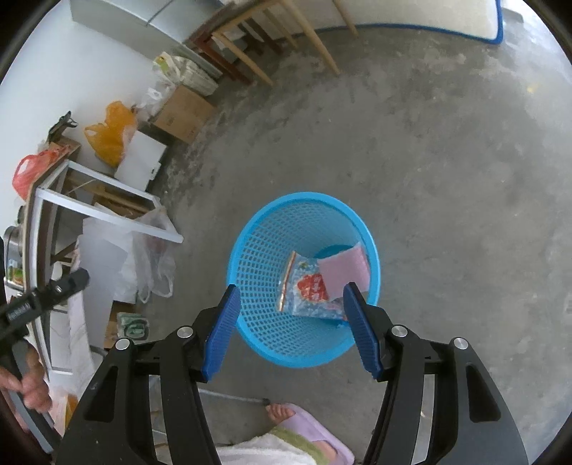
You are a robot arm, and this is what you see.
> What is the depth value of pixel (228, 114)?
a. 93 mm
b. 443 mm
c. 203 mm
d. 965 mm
d
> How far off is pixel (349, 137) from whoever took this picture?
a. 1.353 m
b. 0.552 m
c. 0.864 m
b
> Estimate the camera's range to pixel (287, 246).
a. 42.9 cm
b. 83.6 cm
a
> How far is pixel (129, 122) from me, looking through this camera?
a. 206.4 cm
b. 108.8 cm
b
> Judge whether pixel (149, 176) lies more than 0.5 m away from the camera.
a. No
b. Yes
b
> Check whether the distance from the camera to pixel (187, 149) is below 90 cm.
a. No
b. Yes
a
